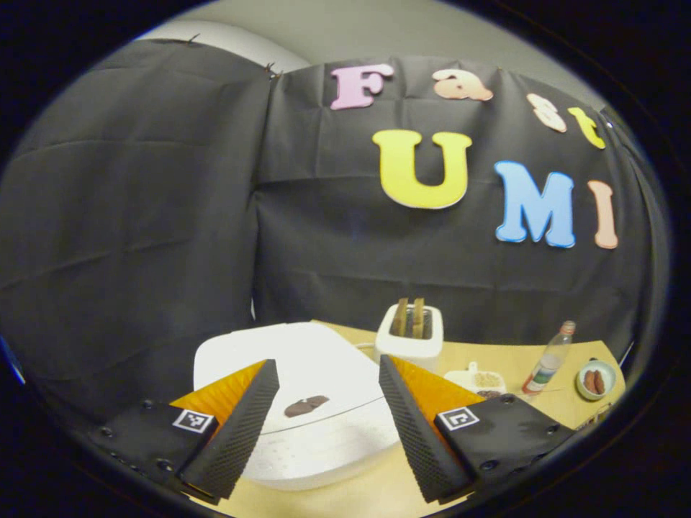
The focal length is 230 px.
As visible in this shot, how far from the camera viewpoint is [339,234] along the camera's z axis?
81.9cm

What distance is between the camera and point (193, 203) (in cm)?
68.2

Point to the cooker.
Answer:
(295, 403)

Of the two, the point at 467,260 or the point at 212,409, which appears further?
the point at 467,260

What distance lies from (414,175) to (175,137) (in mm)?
872

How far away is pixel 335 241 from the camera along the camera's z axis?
0.826 meters

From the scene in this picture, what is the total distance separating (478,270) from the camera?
0.699 m

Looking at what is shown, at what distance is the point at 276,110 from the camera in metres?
0.846

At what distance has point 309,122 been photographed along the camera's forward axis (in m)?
0.800

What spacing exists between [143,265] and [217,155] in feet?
1.827

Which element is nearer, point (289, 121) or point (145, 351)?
point (145, 351)

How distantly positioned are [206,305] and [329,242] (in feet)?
1.835

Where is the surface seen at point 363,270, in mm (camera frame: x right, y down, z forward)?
(63, 45, 812)

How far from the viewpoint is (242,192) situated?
0.882 m

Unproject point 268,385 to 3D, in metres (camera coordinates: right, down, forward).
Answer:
(-0.046, 0.090, 0.117)

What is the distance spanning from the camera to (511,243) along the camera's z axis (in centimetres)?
64.5

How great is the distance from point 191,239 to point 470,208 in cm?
98.2

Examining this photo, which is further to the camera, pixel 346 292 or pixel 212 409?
pixel 346 292
